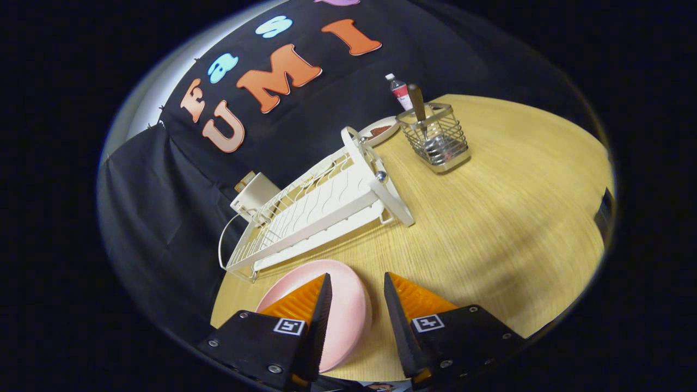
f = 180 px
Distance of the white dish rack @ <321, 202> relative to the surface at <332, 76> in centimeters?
60.5
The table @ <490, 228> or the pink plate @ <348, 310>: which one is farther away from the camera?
pink plate
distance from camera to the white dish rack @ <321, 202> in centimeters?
42.9
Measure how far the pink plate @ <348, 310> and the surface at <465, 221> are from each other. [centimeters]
17.2
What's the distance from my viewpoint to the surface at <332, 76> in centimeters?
54.8
